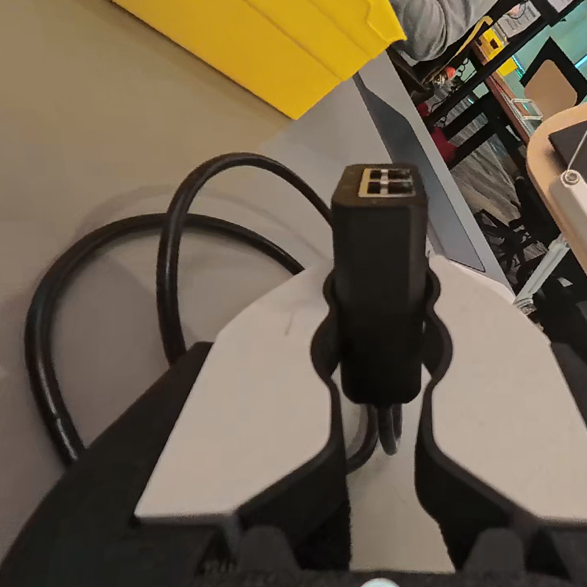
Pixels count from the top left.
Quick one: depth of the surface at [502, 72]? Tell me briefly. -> The surface at [502, 72] sits 274.5 centimeters from the camera.
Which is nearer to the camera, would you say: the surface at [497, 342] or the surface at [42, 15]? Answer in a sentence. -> The surface at [497, 342] and the surface at [42, 15] differ in depth, and the closer of them is the surface at [497, 342].
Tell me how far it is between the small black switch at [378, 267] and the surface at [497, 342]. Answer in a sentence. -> The Euclidean distance from the small black switch at [378, 267] to the surface at [497, 342] measures 3.0 centimeters.
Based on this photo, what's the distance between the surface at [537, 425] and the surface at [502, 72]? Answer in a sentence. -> The distance separating the surface at [537, 425] and the surface at [502, 72] is roughly 335.2 centimeters.
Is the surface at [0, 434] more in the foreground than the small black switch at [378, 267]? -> No.
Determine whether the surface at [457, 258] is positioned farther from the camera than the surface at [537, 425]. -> Yes.
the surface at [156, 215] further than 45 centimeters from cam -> No.
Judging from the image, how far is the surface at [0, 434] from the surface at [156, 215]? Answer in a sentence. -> From the surface at [0, 434] to the surface at [156, 215] it is 10.0 centimeters.
